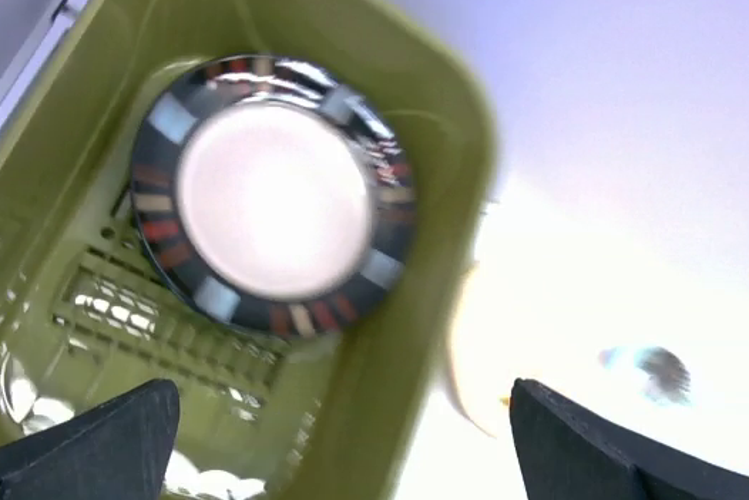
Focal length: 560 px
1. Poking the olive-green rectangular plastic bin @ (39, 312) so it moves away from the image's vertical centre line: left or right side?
right
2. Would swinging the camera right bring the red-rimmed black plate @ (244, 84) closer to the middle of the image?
no
